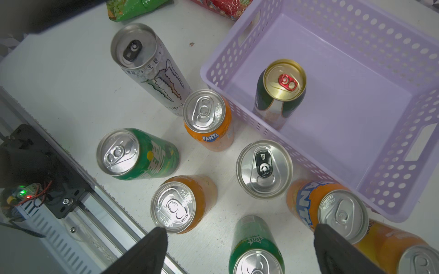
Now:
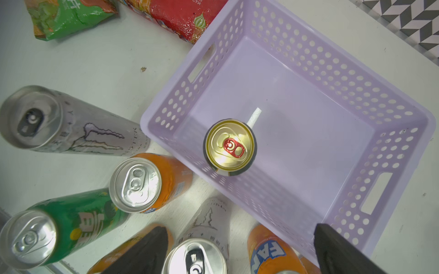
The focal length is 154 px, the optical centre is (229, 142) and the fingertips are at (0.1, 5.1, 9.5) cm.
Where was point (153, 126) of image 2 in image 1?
[209, 77]
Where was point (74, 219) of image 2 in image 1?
[149, 144]
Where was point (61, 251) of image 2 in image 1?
[138, 168]
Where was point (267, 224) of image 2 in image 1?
[315, 160]
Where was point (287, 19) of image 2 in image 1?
out of view
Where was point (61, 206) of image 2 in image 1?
[141, 133]
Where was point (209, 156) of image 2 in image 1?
[266, 89]
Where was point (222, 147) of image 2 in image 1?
[278, 82]
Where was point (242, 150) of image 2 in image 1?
[295, 84]
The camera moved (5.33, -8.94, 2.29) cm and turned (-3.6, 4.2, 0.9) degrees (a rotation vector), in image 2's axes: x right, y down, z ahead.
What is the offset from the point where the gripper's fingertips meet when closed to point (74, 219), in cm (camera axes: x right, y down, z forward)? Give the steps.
In image 1: (149, 144)
Lens distortion: small
Without the rotation = (149, 144) rotated by (3.6, -4.2, -0.9) degrees = (134, 136)
Shift in y = 136 - 219 = -83 px
Pixels from centre = 136 - 142 = -6 px
Depth = (focal length * move down - pixels from centre * move ahead) / shift = (154 * (-8.94) - (-6) * 2.29) / (-83) = (-1376.76 - (-13.74)) / (-83) = -1363.02 / (-83) = 16.4 cm
Right of the camera ~ -16.7 cm
Down from the camera ~ 7.7 cm
From the fingertips = (right, down, depth) - fingertips = (-16.7, 7.7, 16.4) - (0.1, 5.1, 9.5) = (-16.8, 2.6, 6.9) cm
Between the fingers? no
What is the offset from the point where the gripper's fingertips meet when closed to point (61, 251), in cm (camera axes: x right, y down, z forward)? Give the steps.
In image 1: (138, 168)
Lens distortion: small
Without the rotation = (138, 168) rotated by (3.6, -4.2, -0.9) degrees = (123, 161)
Shift in y = 161 - 251 = -90 px
Pixels from centre = 161 - 142 = 19 px
Depth = (focal length * move down - pixels from centre * move ahead) / shift = (154 * (-8.94) - 19 * 2.29) / (-90) = (-1376.76 - 43.51) / (-90) = -1420.27 / (-90) = 15.8 cm
Right of the camera ~ -17.5 cm
Down from the camera ~ 10.4 cm
From the fingertips = (right, down, depth) - fingertips = (-17.5, 10.4, 15.8) - (0.1, 5.1, 9.5) = (-17.6, 5.3, 6.3) cm
Between the fingers? no
